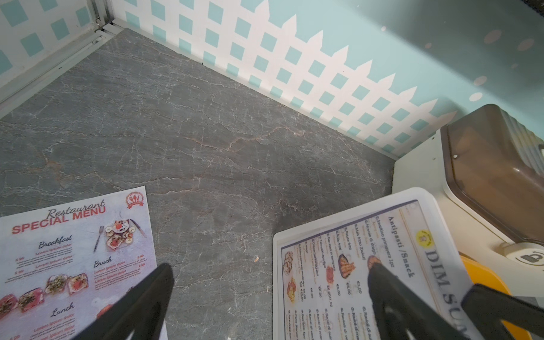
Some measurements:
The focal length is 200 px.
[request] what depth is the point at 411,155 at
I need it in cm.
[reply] 48.9 cm from the camera.
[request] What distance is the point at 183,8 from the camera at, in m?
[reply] Depth: 0.402 m.
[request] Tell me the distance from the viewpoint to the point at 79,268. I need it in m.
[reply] Around 0.227 m.
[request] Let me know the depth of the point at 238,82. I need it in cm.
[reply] The camera is 50.2 cm from the point at 238,82.
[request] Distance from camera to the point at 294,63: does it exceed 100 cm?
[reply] no
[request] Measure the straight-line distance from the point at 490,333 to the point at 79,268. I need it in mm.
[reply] Straight line: 360 mm.
